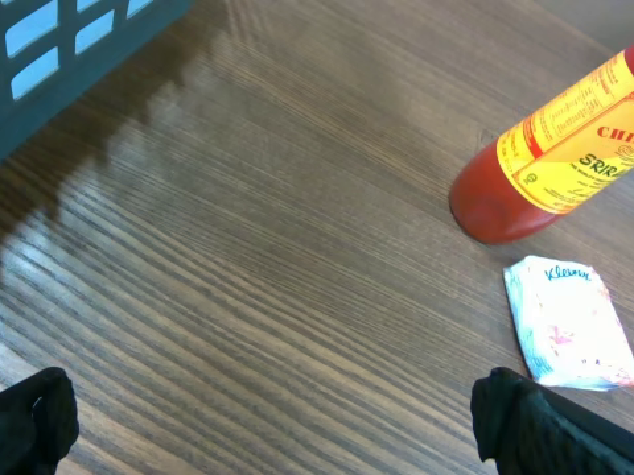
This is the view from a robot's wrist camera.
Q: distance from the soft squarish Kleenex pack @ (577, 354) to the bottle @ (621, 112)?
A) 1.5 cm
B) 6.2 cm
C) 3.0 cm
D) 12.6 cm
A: D) 12.6 cm
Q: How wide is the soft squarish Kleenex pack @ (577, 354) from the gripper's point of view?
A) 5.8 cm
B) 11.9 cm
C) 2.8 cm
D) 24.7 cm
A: A) 5.8 cm
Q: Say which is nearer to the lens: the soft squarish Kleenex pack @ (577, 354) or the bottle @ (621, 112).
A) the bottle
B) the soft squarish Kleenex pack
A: A) the bottle
